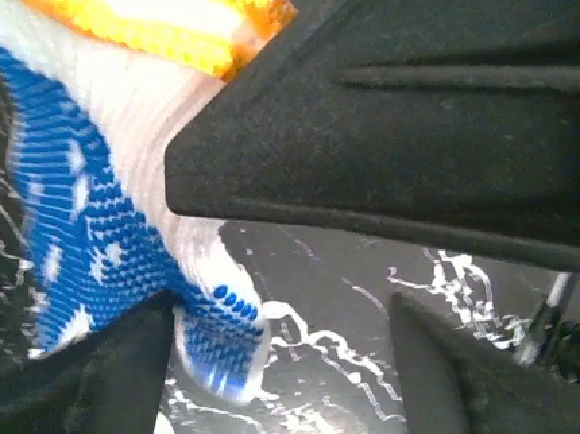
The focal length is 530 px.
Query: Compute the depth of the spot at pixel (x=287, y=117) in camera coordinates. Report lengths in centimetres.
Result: Approx. 8.3 centimetres
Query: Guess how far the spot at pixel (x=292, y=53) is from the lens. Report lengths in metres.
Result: Approx. 0.079 metres
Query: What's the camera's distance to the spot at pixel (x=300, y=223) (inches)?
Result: Approx. 3.4 inches
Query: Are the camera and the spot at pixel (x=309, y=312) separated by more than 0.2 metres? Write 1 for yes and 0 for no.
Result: 1
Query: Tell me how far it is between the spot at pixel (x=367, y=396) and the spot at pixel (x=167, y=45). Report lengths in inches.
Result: Approx. 12.2 inches
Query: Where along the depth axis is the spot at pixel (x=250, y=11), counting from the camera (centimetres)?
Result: Approx. 8.4 centimetres
